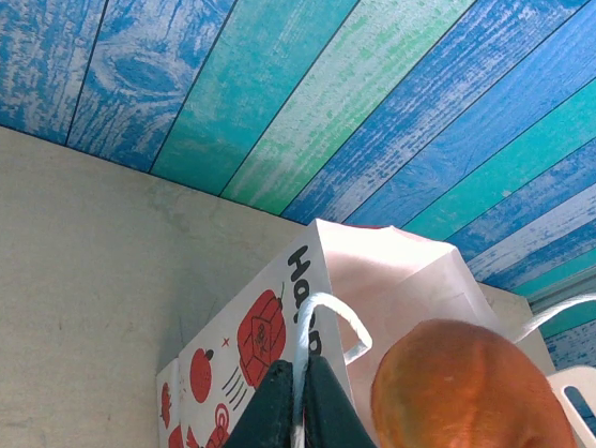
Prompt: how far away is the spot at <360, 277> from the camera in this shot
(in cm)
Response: 25.4 centimeters.

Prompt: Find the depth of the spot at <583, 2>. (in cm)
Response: 40.2 centimeters.

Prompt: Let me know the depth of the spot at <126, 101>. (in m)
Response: 0.437 meters.

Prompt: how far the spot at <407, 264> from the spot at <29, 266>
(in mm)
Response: 323 millimeters.

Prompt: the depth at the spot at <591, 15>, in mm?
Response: 412 millimeters.

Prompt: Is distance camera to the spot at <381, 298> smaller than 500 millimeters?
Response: Yes.

